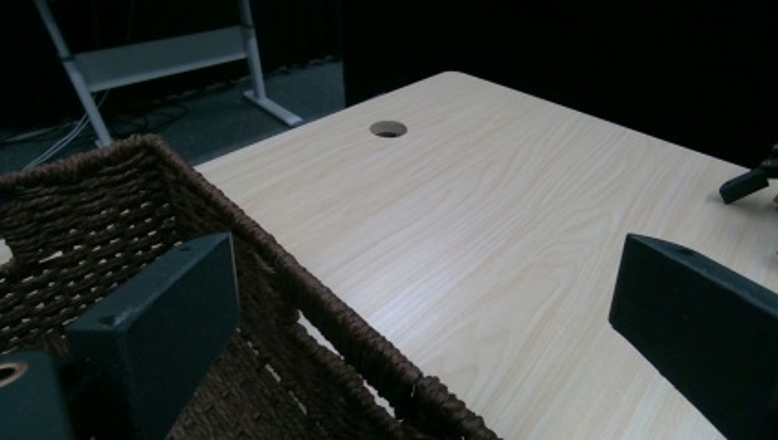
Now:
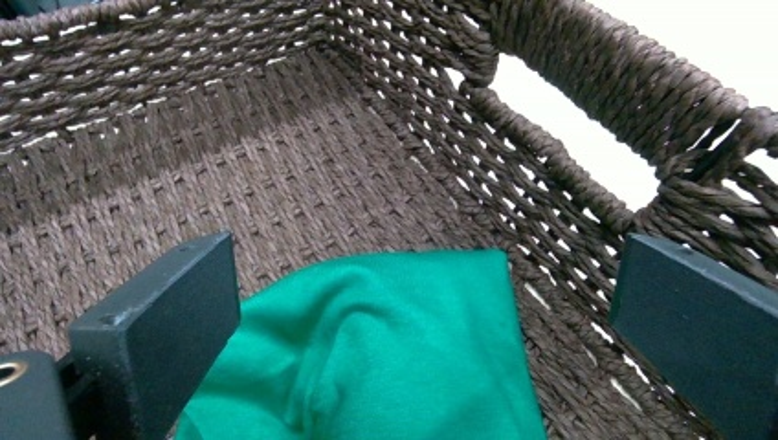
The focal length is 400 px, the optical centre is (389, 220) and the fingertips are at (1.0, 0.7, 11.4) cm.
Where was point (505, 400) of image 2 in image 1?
out of view
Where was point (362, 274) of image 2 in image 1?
out of view
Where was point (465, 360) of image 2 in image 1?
out of view
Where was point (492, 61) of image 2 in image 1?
[289, 309]
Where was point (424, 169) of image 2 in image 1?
[277, 377]
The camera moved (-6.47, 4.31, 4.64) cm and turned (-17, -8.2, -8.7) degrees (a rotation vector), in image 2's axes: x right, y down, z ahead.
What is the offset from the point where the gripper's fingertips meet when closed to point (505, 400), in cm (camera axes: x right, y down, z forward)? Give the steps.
Same point in image 1: out of view, so can't triangulate
Depth ≈ 12.7 cm
Right of the camera = (x - centre x) * depth / focal length = (505 - 389) * 12.7 / 400 = 3.7 cm
Down from the camera = (y - centre y) * depth / focal length = (400 - 220) * 12.7 / 400 = 5.7 cm
Offset = (right, down, depth) - fingertips = (3.7, 5.7, 12.7) - (1.0, 0.7, 11.4) = (2.7, 5.0, 1.3) cm
Between the fingers? no
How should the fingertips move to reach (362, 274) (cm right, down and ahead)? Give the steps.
Same point in image 1: out of view, so can't triangulate
Depth ≈ 14.8 cm
Right of the camera = (x - centre x) * depth / focal length = (362 - 389) * 14.8 / 400 = -1.0 cm
Down from the camera = (y - centre y) * depth / focal length = (274 - 220) * 14.8 / 400 = 2.0 cm
Offset = (right, down, depth) - fingertips = (-1.0, 2.0, 14.8) - (1.0, 0.7, 11.4) = (-2.0, 1.3, 3.4) cm
Between the fingers? no
